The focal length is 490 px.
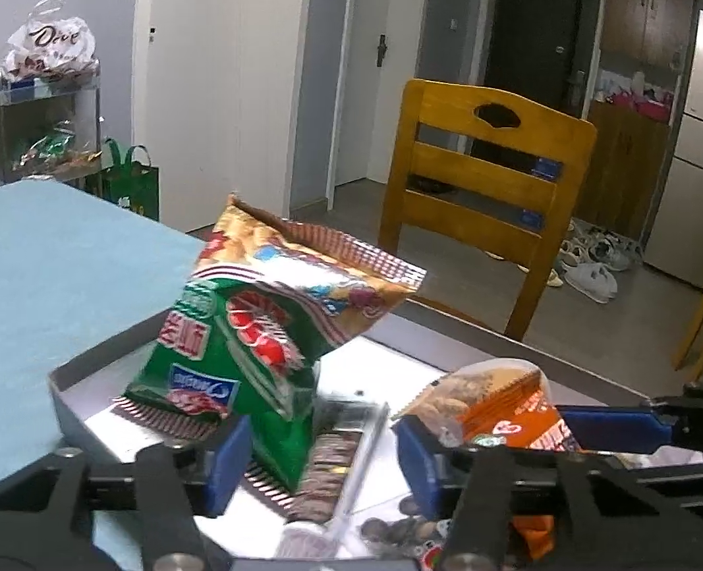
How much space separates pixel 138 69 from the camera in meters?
1.78

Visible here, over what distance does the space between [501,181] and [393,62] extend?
3.19 metres

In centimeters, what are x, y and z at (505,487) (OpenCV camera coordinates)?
(2.9, 3.7, 8.2)

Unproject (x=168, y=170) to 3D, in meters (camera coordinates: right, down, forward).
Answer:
(-0.884, -0.571, 2.236)

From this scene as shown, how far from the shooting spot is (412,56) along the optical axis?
12.130ft

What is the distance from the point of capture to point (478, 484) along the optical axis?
0.275 feet

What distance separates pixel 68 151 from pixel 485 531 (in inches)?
69.36

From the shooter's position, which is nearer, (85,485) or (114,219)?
(85,485)

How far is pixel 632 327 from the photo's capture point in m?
2.37

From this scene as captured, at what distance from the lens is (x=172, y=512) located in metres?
0.07

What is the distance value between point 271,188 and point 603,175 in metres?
2.76

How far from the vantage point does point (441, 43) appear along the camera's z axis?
396.6 cm

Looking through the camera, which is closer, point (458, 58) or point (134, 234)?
point (134, 234)

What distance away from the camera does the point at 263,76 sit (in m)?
2.57

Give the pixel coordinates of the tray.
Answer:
[68,394]

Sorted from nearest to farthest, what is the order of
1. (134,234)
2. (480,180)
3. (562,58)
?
(134,234)
(480,180)
(562,58)

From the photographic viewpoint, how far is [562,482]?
80 mm

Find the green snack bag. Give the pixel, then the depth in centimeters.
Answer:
[240, 368], 21.2 centimeters

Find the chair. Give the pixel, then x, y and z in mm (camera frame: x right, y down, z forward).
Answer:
(483, 184), at (301, -230, 1070)

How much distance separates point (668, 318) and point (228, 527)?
3103mm
